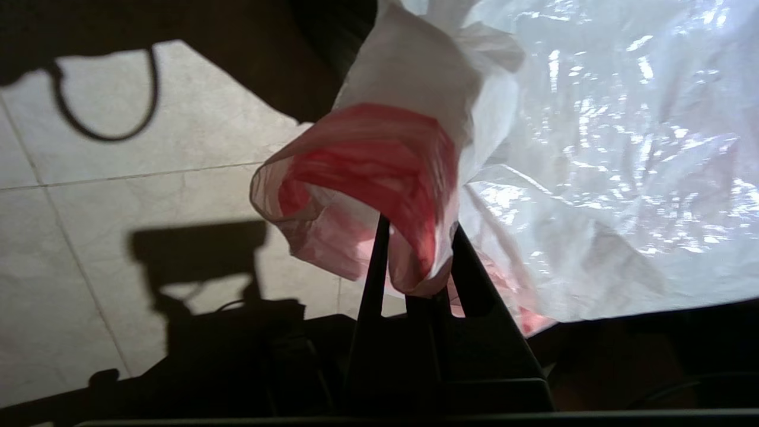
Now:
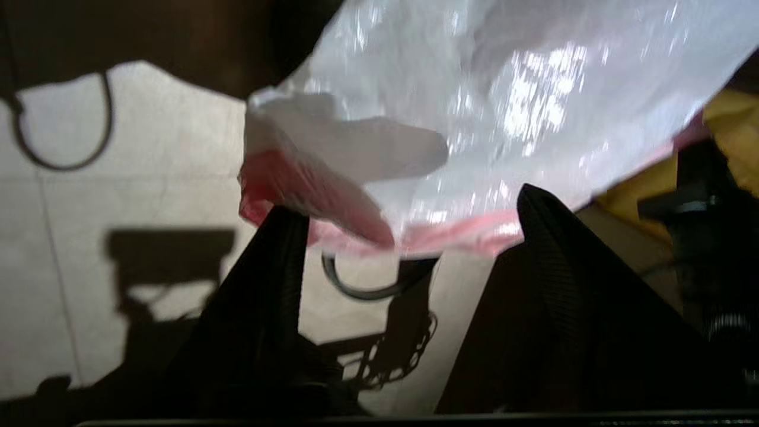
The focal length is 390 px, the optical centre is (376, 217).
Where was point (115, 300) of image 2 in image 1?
[150, 299]
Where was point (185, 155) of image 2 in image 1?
[202, 144]
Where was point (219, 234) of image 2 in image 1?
[249, 225]
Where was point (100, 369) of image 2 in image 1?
[146, 362]
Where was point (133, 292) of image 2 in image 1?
[166, 290]
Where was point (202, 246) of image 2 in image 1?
[232, 239]
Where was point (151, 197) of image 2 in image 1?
[170, 193]
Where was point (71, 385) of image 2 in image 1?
[120, 378]
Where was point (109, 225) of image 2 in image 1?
[129, 226]
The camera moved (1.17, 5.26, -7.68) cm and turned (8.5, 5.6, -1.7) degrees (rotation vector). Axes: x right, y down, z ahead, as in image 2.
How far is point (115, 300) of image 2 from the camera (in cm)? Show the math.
In image 1: (150, 299)
Lens distortion: small
Without the rotation = (150, 299) rotated by (-8.5, -5.6, 1.7) degrees = (80, 361)
Parallax in y = 361 - 300 = 61 px
Pixels from centre = 361 - 217 = 144 px
Depth = (focal length * move down - pixels from centre * move ahead) / parallax = (390 * 5.26 - 144 * (-7.68)) / 61 = (2051.4 - (-1105.92)) / 61 = 3157.32 / 61 = 51.8 cm
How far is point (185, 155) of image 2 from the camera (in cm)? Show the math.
In image 1: (202, 144)
Lens distortion: small
Without the rotation = (202, 144) rotated by (-8.5, -5.6, 1.7) degrees = (159, 195)
Parallax in y = 195 - 155 = 40 px
Pixels from centre = 195 - 217 = -22 px
Depth = (focal length * move down - pixels from centre * move ahead) / parallax = (390 * 5.26 - (-22) * (-7.68)) / 40 = (2051.4 - 168.96) / 40 = 1882.44 / 40 = 47.1 cm
